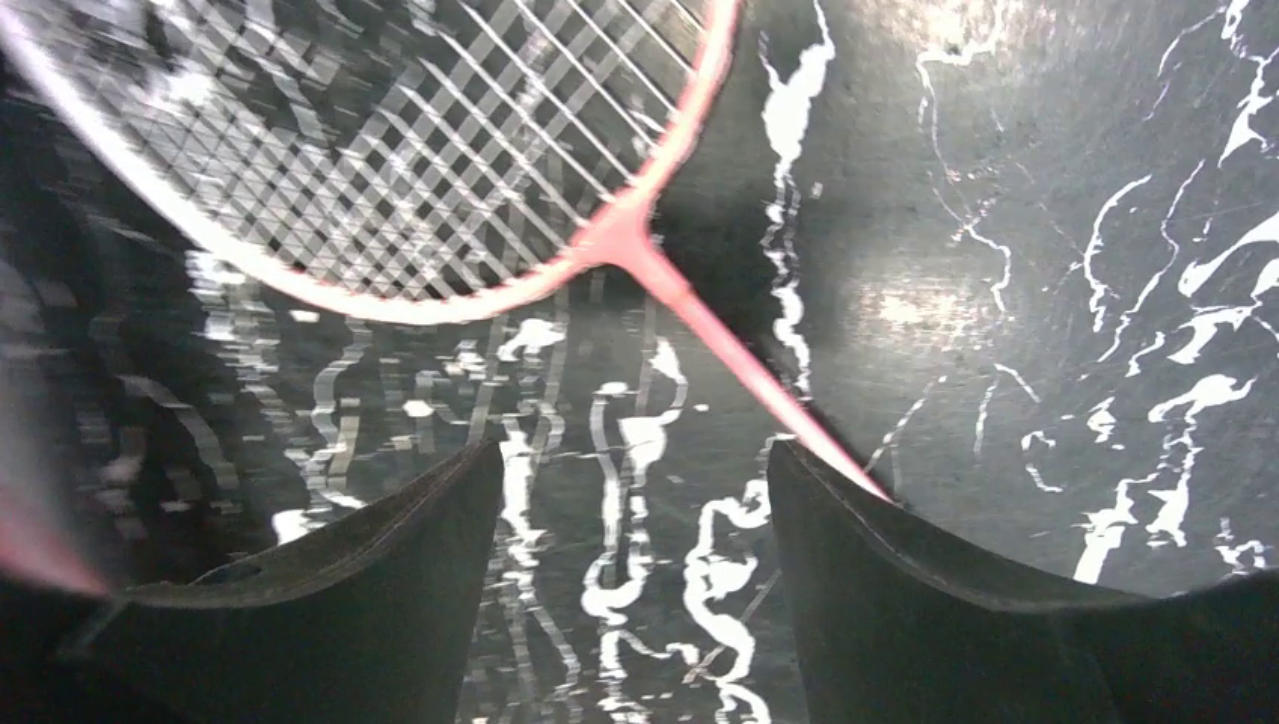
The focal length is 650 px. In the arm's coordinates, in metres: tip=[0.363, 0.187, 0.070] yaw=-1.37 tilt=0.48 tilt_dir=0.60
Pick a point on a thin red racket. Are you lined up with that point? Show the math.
Thin red racket: pixel (379, 150)
Spot straight below the gripper: (672, 357)
Offset right in the picture ≈ -0.088 m
Offset up in the picture ≈ 0.059 m
Picture right, in the arm's axes = (cos(yaw), sin(yaw)) = (cos(-1.37), sin(-1.37)) = (0.199, -0.980)
Picture up, in the arm's axes = (-sin(yaw), cos(yaw)) = (0.980, 0.199)
Move = offset right · picture right + offset up · picture up = -0.088 · (0.199, -0.980) + 0.059 · (0.980, 0.199) = (0.040, 0.098) m
Target = tip + move = (0.363, 0.187) + (0.040, 0.098) = (0.403, 0.285) m
Distance to move = √(0.040² + 0.098²) = 0.106 m
Lined up (within 0.02 m)? 0.106 ≥ 0.02, so no
